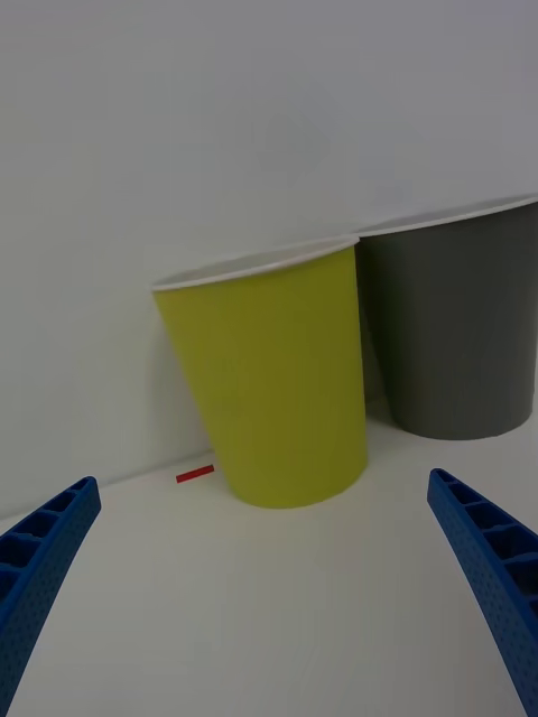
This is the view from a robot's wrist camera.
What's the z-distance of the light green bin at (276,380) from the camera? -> About 14.6 inches
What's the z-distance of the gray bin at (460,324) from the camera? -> About 16.3 inches
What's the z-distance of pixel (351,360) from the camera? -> About 16.1 inches
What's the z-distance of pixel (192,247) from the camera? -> About 19.9 inches
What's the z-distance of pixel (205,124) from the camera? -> About 18.8 inches
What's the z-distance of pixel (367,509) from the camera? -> About 15.5 inches
